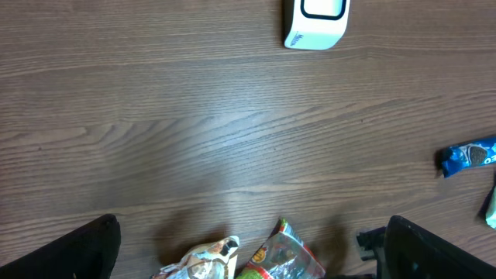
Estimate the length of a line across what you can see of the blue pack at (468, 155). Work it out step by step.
Physical span ≈ 4.4 cm
Endpoints: (465, 143), (472, 166)
Apparent span = √((472 − 465)² + (166 − 143)²) = 24 px
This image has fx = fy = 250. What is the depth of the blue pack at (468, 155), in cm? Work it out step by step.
Depth = focal length × physical span ÷ apparent span = 250 × 4.4 ÷ 24 = 45.8 cm
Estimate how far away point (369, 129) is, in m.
0.461
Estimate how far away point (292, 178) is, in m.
0.427
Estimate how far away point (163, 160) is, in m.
0.388
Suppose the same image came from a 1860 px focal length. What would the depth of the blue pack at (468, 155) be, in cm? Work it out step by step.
Depth = focal length × physical span ÷ apparent span = 1860 × 4.4 ÷ 24 = 341.0 cm
